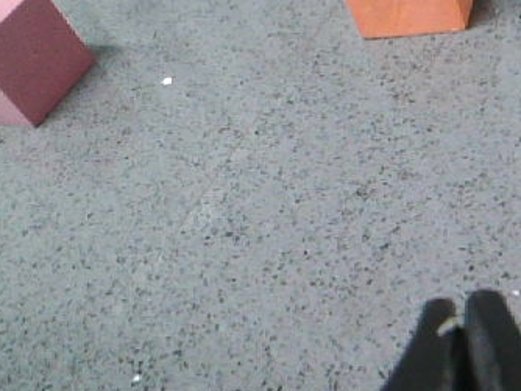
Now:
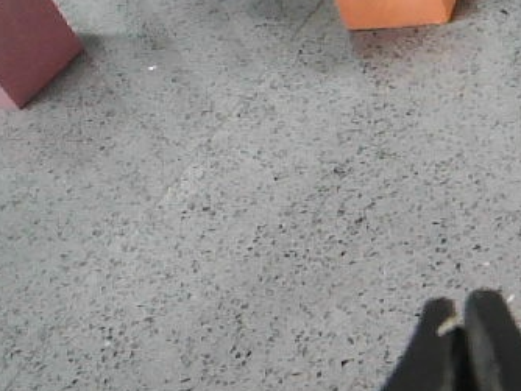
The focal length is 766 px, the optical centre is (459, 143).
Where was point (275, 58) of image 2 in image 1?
[290, 70]
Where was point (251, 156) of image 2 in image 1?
[272, 177]
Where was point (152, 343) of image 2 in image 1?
[182, 377]
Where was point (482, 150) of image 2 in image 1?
[506, 168]
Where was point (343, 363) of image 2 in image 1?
out of view
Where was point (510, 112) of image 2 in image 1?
out of view
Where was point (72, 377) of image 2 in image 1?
out of view
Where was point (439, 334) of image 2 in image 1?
on the gripper
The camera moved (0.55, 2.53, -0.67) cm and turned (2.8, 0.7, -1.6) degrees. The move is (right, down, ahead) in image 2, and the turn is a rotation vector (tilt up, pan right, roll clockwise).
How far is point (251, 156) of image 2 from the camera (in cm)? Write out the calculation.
Same point in image 1: (272, 177)
Lens distortion: small
With the camera's turn undone = (272, 177) rotated by (-2.8, -0.7, 1.6) degrees = (260, 209)
Disparity in y = 209 - 156 = 53 px
Pixels from centre = 209 - 143 = 66 px
Depth = (focal length * move down - pixels from centre * move ahead) / disparity = (766 * 2.53 - 66 * (-0.67)) / 53 = (1937.98 - (-44.22)) / 53 = 1982.2 / 53 = 37.4 cm
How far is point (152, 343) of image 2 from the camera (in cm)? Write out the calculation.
Same point in image 1: (182, 377)
Lens distortion: small
With the camera's turn undone = (182, 377) rotated by (-2.8, -0.7, 1.6) degrees = (160, 412)
Disparity in y = 412 - 343 = 69 px
Pixels from centre = 412 - 143 = 269 px
Depth = (focal length * move down - pixels from centre * move ahead) / disparity = (766 * 2.53 - 269 * (-0.67)) / 69 = (1937.98 - (-180.23)) / 69 = 2118.21 / 69 = 30.7 cm
